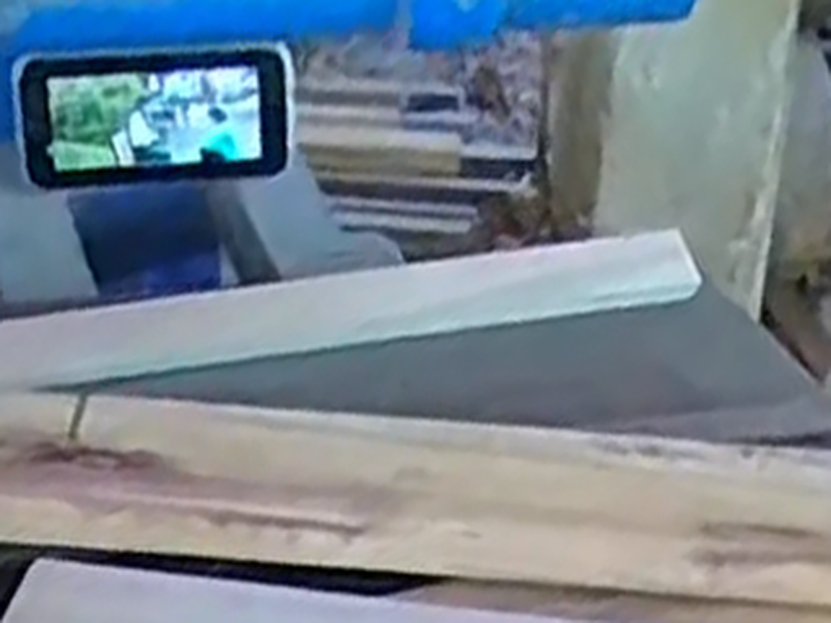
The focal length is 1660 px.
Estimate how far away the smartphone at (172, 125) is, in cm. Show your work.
Opposite edges: (19, 125), (295, 111)
Actual span parallel to the image plane ≈ 15.2 cm
Span in the image = sqrt((295 - 19)^2 + (125 - 111)^2) = 276 px
Distance from the camera = focal length * actual span / span in the image = 1660 * 15.2 / 276 = 91.4 cm
